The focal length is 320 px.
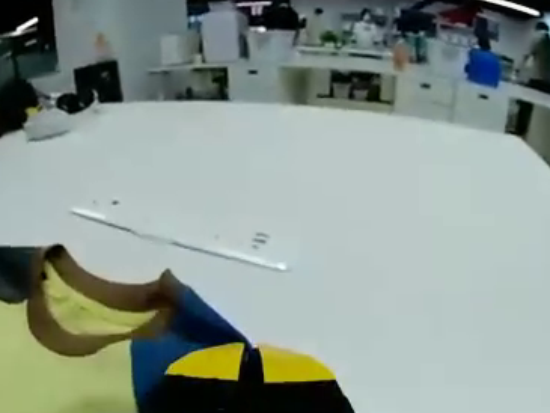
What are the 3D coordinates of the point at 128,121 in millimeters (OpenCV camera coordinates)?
(-386, -227, 766)

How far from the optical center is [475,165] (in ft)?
1.610

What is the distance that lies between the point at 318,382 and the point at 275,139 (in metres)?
0.534

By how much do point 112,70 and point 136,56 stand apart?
1.440 feet

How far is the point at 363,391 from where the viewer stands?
0.171 metres

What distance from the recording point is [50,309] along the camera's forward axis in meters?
0.180

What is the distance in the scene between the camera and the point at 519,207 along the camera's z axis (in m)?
0.364

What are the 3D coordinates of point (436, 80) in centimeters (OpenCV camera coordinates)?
(112.5, -84.4, 187.9)

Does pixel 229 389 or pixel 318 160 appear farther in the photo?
pixel 318 160

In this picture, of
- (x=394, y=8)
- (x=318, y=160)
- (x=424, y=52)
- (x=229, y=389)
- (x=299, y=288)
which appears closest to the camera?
(x=229, y=389)

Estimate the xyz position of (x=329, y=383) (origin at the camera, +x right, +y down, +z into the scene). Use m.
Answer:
(0.017, 0.052, 0.084)

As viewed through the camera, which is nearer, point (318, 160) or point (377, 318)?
point (377, 318)

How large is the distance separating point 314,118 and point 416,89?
162.6 cm

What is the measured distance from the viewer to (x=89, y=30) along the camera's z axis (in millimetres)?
2441

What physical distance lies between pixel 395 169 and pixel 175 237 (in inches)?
13.25

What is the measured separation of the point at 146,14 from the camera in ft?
8.620

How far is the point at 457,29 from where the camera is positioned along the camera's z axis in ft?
13.053

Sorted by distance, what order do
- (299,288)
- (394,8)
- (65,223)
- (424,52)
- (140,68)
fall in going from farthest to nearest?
(394,8) → (140,68) → (424,52) → (65,223) → (299,288)

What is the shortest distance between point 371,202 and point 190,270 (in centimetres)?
22.9

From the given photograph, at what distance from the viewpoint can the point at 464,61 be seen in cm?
195.2

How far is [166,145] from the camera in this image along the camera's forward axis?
0.574 m

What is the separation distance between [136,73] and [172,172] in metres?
2.790

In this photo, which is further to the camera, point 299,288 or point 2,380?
point 299,288
